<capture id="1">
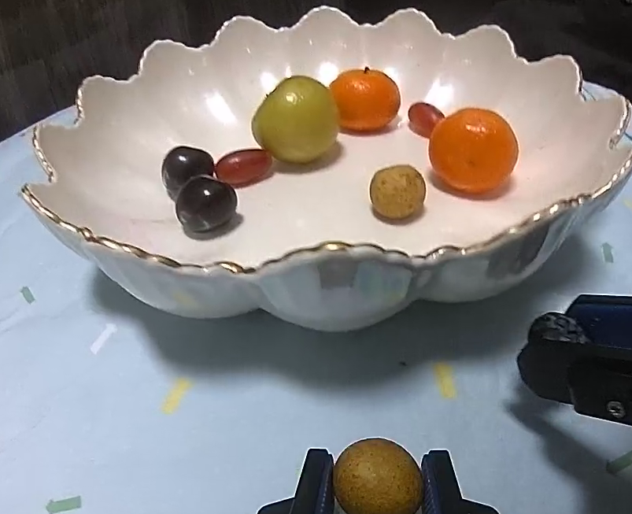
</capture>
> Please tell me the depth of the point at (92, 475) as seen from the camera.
about 14.2 cm
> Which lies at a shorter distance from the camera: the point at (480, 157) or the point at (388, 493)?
the point at (388, 493)
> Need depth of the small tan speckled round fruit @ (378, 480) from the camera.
about 10.1 cm
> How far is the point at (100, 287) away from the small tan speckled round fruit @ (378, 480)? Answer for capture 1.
about 16.6 cm
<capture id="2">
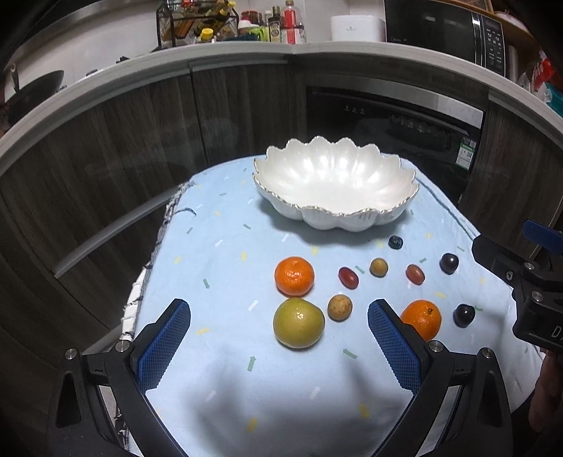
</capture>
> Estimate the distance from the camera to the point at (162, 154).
about 47.9 cm
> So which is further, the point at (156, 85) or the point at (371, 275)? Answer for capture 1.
the point at (156, 85)
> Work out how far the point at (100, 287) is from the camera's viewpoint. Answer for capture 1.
about 21.3 cm
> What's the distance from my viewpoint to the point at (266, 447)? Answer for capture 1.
about 14.8 cm
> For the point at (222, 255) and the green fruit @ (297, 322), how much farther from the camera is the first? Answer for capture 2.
about 11.9 cm
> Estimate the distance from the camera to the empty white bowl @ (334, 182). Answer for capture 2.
about 41.1 cm
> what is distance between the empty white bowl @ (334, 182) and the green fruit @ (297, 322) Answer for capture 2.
about 31.6 cm
